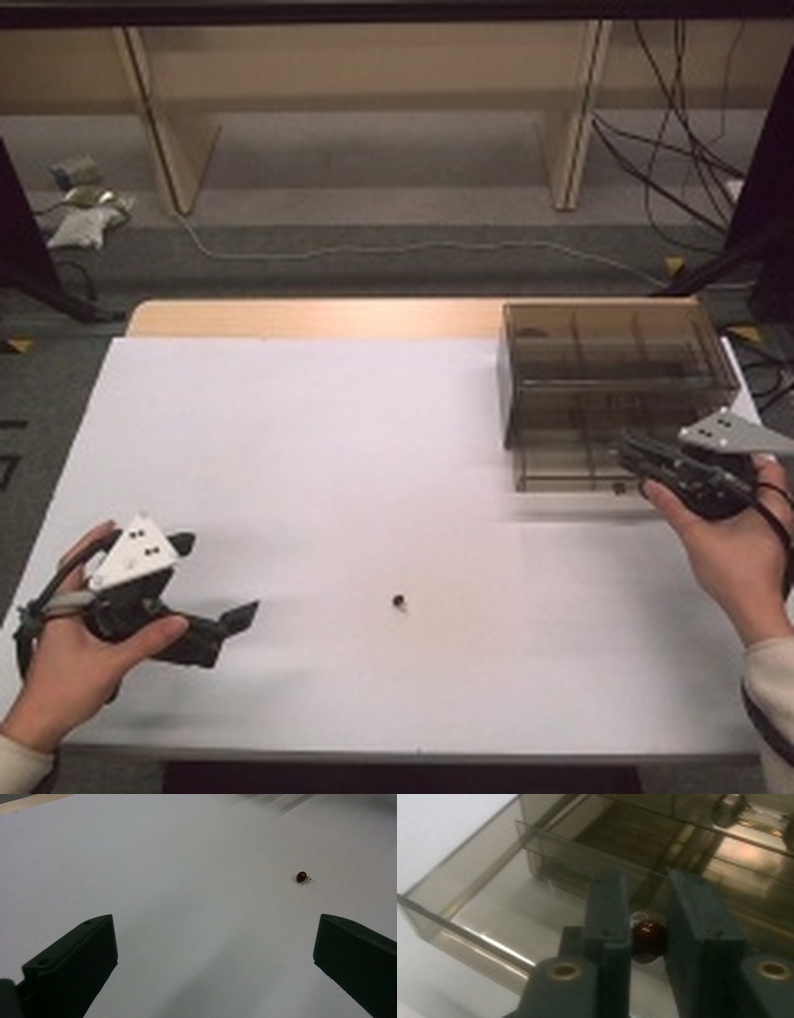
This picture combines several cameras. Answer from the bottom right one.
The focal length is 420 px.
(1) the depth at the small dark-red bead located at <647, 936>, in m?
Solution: 0.099 m
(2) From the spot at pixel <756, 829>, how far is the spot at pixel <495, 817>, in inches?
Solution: 4.3 in
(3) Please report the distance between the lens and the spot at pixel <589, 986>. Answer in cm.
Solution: 6.5 cm
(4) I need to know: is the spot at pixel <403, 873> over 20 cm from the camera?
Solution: yes
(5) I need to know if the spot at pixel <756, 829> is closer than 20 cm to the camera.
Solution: yes
